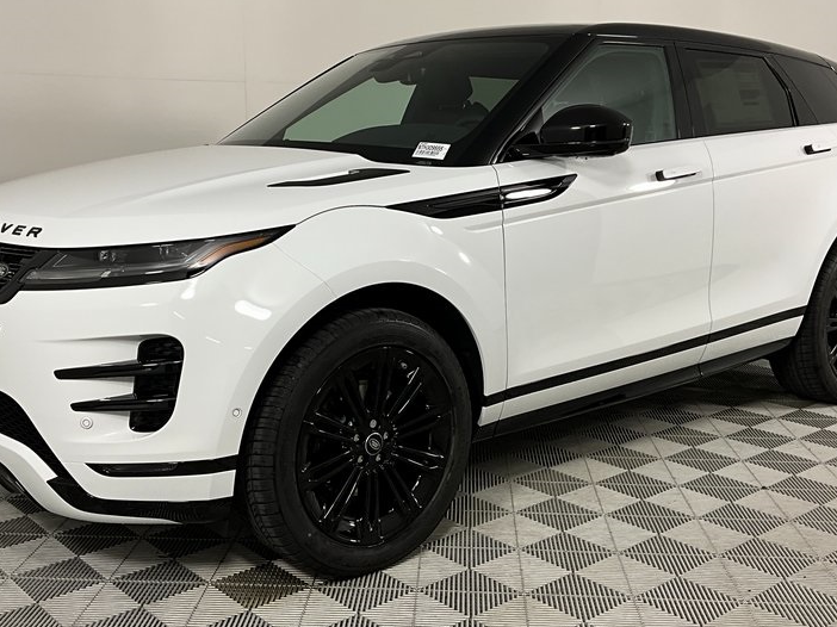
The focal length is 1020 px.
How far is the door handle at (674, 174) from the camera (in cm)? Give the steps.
Edges: (654, 175), (699, 173)
True span ≈ 15.3 cm
Span in the image = √((699 - 654)² + (175 - 173)²) = 45 px
Depth = focal length × true span / span in the image = 1020 × 15.3 / 45 = 346.8 cm
